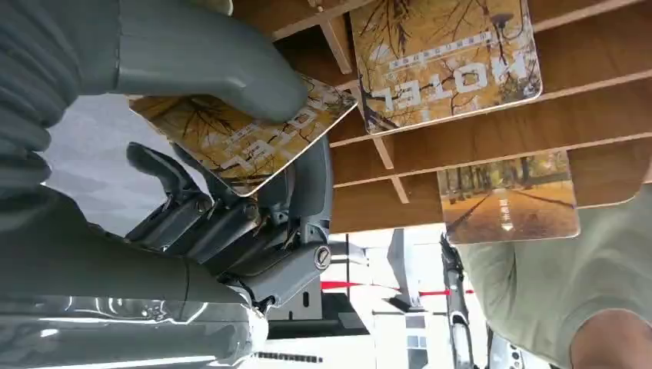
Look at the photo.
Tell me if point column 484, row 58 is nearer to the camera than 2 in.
no
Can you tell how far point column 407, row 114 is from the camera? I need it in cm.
The camera is 10.3 cm from point column 407, row 114.
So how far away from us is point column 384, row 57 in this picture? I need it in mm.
It's 105 mm away.
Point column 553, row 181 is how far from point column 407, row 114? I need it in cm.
They're about 7.2 cm apart.
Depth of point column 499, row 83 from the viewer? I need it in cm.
9.2 cm, roughly.
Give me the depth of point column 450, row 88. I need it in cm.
About 9.7 cm from the camera.
